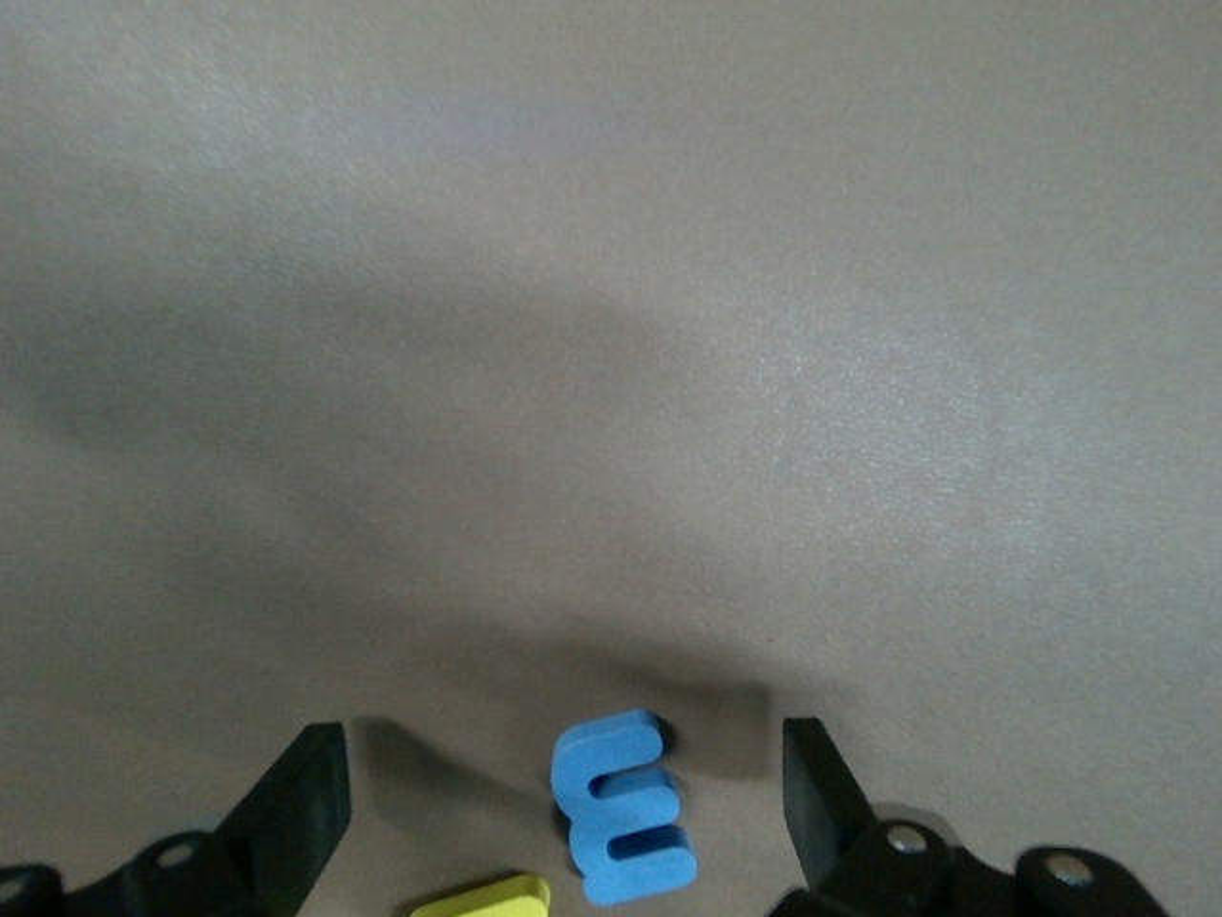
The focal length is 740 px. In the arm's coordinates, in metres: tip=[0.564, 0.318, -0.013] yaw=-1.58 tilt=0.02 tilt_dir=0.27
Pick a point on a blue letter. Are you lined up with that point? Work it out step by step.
Blue letter: at (623, 807)
Spot straight below the gripper: (566, 730)
Error right in the picture ≈ 0.012 m
Error up in the picture ≈ -0.009 m
Picture right, in the arm's axes = (cos(yaw), sin(yaw)) = (cos(-1.58), sin(-1.58)) = (-0.009, -1.000)
Picture up, in the arm's axes = (-sin(yaw), cos(yaw)) = (1.000, -0.009)
Move = error right × picture right + error up × picture up = 0.012 × (-0.009, -1.000) + (-0.009) × (1.000, -0.009) = (-0.009, -0.012) m
Target = tip + move = (0.564, 0.318) + (-0.009, -0.012) = (0.555, 0.306) m
Length of the move = √((-0.009)² + (-0.012)²) = 0.015 m
Lined up (within 0.02 m)? 0.015 < 0.02, so yes
